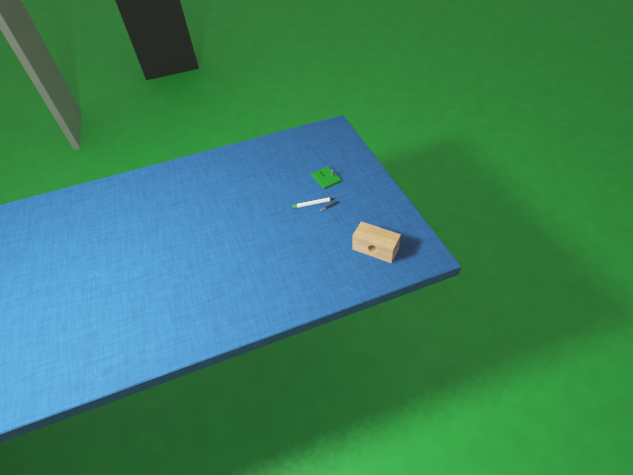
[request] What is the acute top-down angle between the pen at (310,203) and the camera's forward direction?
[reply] 81°.
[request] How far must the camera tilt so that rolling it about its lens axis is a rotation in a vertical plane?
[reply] 49°.
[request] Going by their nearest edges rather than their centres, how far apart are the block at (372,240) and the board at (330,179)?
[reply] 16.9 cm.
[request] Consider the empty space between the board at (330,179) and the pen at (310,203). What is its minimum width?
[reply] 3.6 cm.
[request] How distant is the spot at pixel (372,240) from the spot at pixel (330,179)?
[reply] 24.7 cm.
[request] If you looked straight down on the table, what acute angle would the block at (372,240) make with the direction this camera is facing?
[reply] 59°.
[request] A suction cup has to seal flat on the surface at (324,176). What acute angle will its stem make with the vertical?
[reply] 1°.
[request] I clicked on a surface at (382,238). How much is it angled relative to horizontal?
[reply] 1°.
